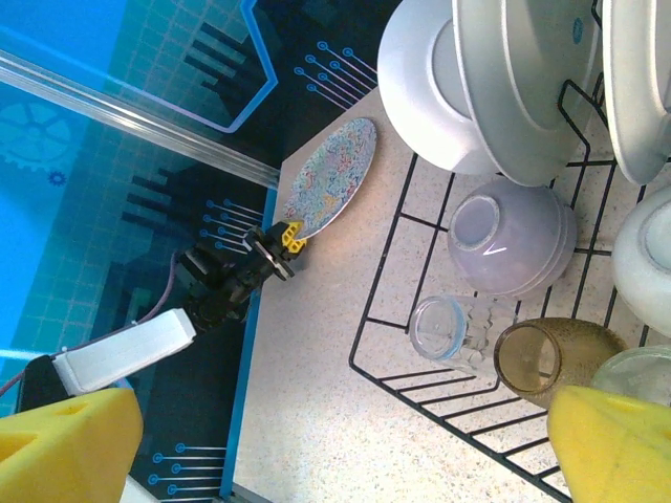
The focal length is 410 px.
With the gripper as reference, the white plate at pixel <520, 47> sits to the right.
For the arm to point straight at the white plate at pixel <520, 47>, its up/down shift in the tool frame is 3.0 in up.
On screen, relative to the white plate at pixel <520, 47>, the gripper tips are lower.
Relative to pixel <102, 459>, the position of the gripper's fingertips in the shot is higher.
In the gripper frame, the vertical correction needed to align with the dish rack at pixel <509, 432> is 9.4 in down.
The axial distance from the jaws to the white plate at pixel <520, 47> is 9.4 in.
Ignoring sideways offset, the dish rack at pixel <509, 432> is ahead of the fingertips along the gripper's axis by 7.7 in.
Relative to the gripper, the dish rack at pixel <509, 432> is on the right.
